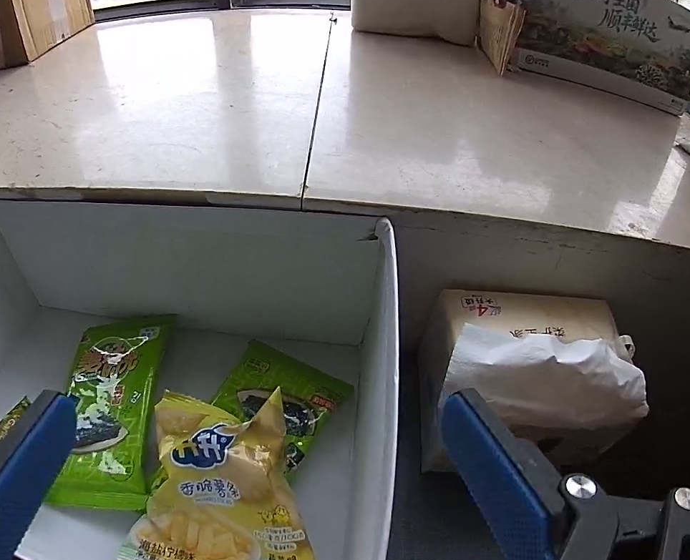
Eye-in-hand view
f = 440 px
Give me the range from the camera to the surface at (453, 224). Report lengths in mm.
About 245 mm.
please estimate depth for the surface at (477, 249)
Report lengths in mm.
About 256 mm.
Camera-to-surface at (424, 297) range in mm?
About 284 mm.
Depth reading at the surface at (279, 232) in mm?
About 250 mm.
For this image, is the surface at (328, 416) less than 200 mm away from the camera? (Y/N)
N.
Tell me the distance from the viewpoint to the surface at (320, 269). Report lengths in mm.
About 268 mm.
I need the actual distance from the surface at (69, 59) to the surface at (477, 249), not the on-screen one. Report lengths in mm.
About 539 mm.
